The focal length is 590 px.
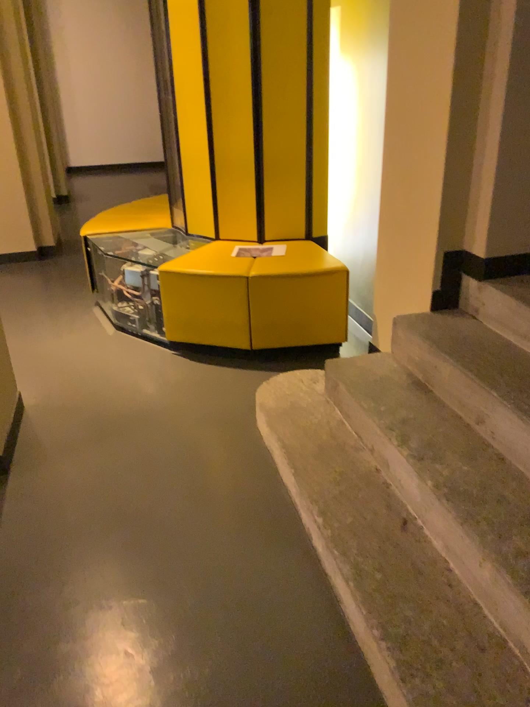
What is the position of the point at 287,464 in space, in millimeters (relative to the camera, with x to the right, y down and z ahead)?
(83, 423, 2100)

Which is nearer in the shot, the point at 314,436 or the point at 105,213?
the point at 314,436

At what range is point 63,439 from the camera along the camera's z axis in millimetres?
2514

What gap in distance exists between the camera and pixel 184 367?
10.2 feet

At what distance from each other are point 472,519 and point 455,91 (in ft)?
4.96

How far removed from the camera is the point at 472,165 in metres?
2.23

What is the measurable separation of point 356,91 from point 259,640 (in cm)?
268

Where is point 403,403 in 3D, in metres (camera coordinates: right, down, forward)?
(0.50, 0.21, 2.11)

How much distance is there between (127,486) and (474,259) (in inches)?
63.3

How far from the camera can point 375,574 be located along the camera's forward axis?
1594 mm

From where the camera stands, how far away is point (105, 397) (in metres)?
2.83

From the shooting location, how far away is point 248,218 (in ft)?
11.4

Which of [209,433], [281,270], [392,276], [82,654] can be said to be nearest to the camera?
[82,654]

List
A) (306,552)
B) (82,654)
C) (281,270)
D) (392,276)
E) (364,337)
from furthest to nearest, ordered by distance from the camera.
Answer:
(364,337)
(281,270)
(392,276)
(306,552)
(82,654)

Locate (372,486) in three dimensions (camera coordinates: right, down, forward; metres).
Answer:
(0.36, 0.46, 1.94)

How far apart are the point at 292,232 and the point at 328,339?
743 millimetres

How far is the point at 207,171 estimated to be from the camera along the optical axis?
347 cm

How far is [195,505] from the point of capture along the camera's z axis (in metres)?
2.10

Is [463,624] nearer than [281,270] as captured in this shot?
Yes

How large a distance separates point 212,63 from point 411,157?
4.48 ft

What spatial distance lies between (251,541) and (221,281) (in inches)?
57.8

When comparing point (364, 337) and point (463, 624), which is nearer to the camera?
point (463, 624)

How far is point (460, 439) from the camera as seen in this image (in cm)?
191
